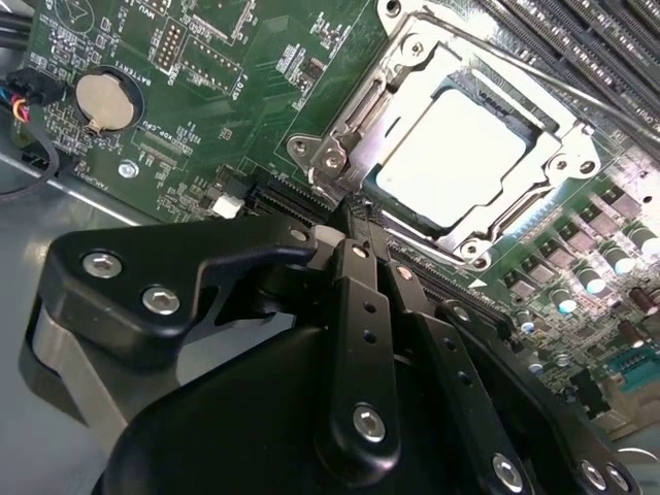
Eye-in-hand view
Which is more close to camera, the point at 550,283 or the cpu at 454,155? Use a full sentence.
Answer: Measured from the camera, the closer of the point at 550,283 and the cpu at 454,155 is the cpu at 454,155.
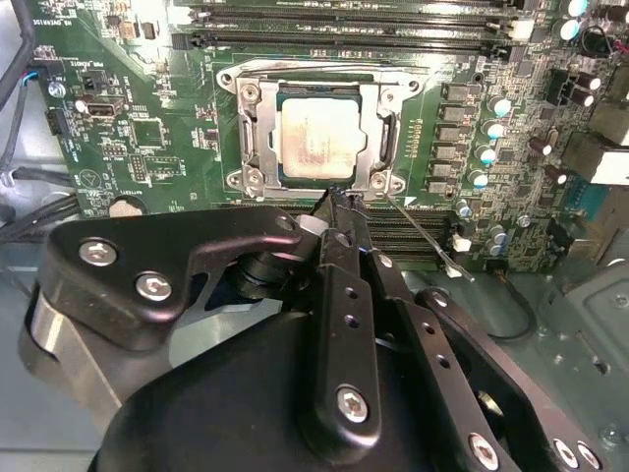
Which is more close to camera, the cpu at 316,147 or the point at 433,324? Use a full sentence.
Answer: Measured from the camera, the closer of the cpu at 316,147 and the point at 433,324 is the point at 433,324.
